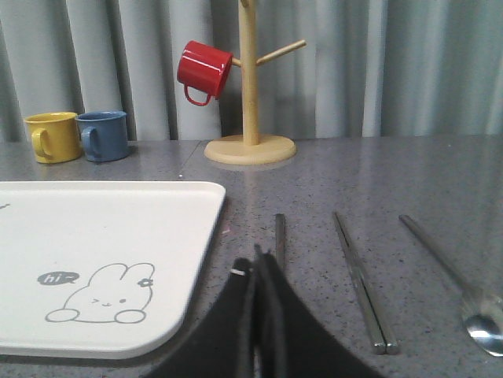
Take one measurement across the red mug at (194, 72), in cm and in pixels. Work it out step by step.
True size ≈ 7.2 cm
Opposite edges: (178, 67), (225, 83)
Apparent size = √((225 − 178)² + (83 − 67)²) = 50 px
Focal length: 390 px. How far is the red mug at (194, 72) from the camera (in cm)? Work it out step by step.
Distance = focal length × true size / apparent size = 390 × 7.2 / 50 = 56.2 cm
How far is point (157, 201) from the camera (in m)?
0.44
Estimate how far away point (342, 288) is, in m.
0.28
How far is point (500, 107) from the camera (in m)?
0.67
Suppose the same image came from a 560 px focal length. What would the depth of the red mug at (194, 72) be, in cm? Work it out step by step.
Distance = focal length × true size / apparent size = 560 × 7.2 / 50 = 80.6 cm
